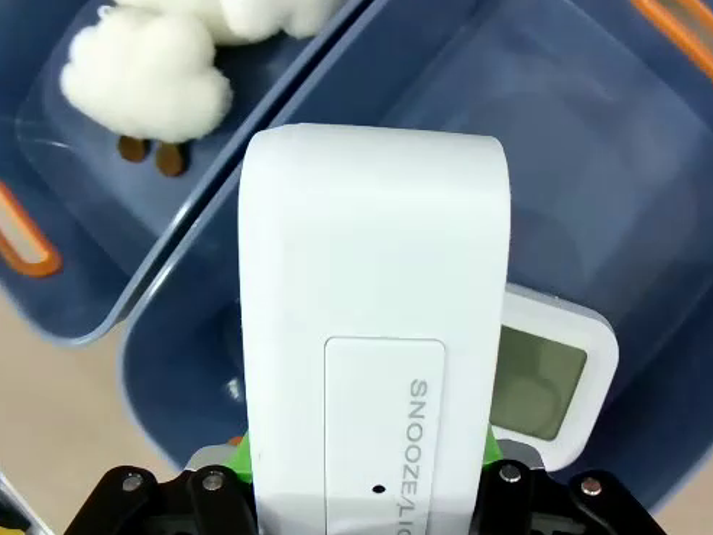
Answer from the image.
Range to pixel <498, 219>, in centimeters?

Around 8.6 centimeters

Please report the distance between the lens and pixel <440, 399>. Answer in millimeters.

Around 92 millimeters

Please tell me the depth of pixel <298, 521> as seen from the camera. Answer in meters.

Around 0.099 meters

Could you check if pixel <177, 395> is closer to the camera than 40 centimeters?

Yes

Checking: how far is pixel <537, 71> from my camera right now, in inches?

Around 9.4 inches

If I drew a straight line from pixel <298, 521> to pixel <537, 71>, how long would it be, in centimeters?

Around 22.9 centimeters

